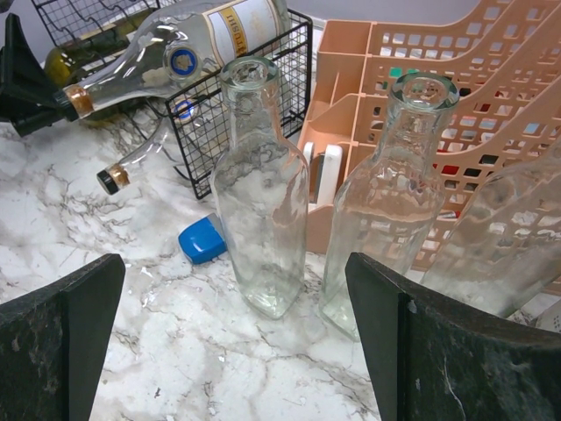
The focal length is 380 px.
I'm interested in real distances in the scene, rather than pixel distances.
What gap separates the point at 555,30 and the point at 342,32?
0.839 ft

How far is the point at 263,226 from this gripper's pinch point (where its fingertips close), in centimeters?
11.3

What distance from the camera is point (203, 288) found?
0.398m

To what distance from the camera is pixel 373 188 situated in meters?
0.218

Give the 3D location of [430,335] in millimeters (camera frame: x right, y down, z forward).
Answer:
(33, 28, 86)

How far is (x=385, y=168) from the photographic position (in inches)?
8.24

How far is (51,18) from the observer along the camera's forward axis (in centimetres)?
68.6

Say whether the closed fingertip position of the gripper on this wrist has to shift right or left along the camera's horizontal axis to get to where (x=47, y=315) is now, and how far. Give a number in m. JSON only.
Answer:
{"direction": "left", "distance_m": 0.039}

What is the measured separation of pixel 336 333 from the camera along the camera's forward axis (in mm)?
369

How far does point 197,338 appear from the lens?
1.203ft

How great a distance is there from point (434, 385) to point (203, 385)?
0.302 metres

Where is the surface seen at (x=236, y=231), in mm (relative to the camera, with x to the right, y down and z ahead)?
(-32, 15, 273)

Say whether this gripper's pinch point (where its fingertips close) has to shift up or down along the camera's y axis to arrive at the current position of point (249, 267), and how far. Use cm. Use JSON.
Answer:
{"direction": "down", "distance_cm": 2.7}

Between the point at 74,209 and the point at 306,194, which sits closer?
the point at 306,194

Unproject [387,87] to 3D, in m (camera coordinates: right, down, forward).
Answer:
(0.139, -0.162, 0.513)

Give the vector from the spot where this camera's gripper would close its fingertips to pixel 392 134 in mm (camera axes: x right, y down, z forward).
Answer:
(72, -57, 44)

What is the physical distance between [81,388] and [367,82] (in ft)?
1.590

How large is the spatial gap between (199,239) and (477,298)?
0.263 m

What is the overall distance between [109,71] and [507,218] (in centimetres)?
33.9

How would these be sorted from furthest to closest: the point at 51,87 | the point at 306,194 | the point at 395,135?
the point at 51,87 → the point at 306,194 → the point at 395,135

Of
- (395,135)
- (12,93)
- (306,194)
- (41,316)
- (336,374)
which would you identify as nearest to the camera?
(41,316)

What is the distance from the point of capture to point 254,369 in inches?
13.76

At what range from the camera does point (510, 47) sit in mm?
458

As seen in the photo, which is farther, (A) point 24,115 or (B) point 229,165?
(A) point 24,115

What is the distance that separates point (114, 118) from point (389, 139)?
494mm

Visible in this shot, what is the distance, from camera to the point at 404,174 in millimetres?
205
